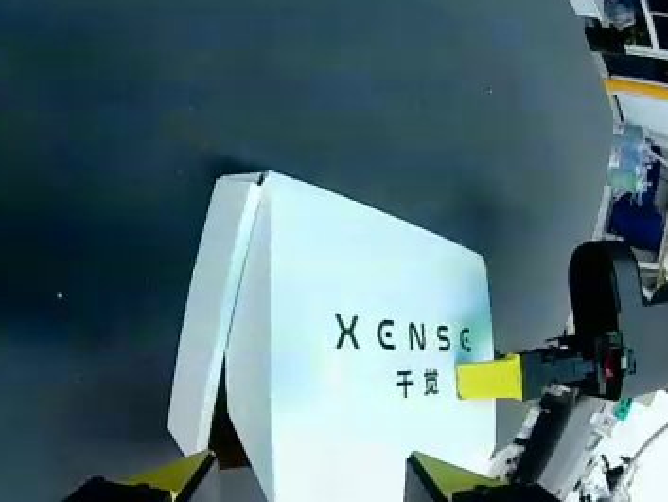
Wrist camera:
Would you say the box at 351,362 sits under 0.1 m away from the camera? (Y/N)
N

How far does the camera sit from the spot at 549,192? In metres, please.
about 0.45 m

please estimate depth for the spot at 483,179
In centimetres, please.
about 34 cm

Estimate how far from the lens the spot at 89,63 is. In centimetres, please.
about 14 cm

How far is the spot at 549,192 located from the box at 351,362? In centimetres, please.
about 41 cm

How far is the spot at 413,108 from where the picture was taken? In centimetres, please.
about 26 cm

